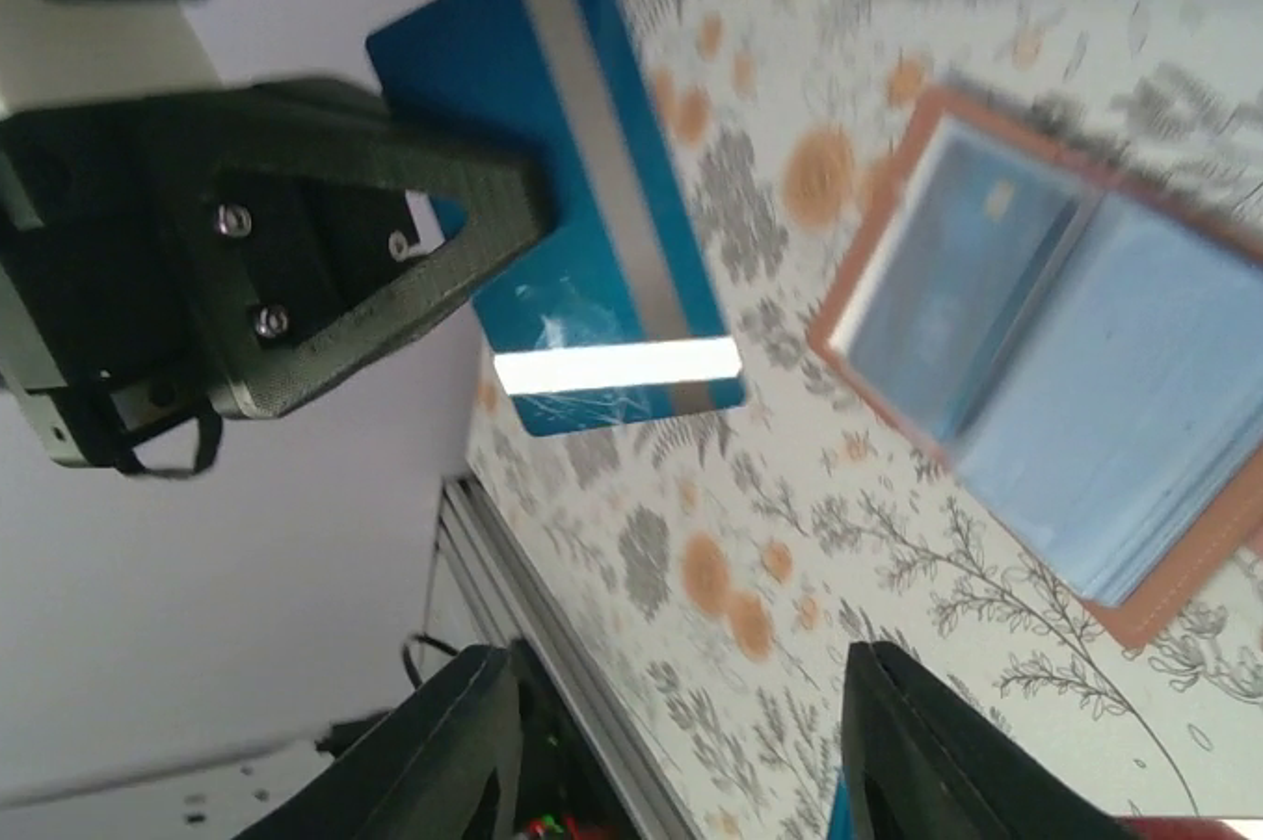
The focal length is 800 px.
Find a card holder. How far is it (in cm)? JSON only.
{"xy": [1122, 357], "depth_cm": 21.2}
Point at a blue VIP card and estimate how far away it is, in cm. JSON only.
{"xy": [510, 60], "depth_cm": 13.7}
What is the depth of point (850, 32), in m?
0.311
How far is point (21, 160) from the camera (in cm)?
13.8
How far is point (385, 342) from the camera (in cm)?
15.8
